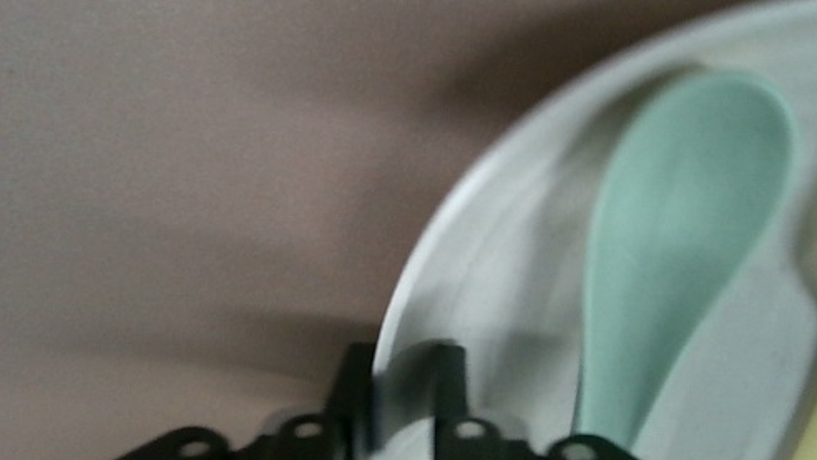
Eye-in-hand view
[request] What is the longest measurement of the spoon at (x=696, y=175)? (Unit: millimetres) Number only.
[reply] 79
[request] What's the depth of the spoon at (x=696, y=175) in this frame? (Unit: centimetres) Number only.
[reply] 14.5
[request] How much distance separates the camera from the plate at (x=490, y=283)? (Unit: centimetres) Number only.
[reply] 15.7
